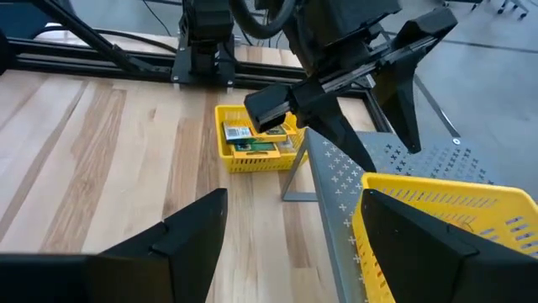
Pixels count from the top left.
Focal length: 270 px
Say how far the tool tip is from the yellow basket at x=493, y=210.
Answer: 0.233 m
